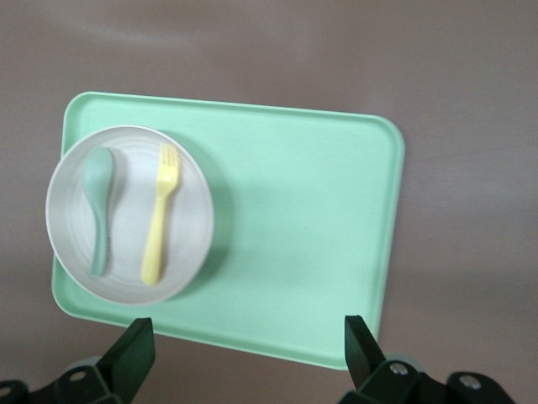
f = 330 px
**Question:** In the picture, is moving to the fork at <169, 172> from the centre a move towards or away from the right edge?
**Answer:** away from

**Question:** Would panning the wrist camera slightly right bring the plate at <133, 145> nearer the image centre?
**Answer:** no

**Question:** To approach the plate at <133, 145>, should a gripper at the image's centre head left or right in the picture?
**Answer:** left

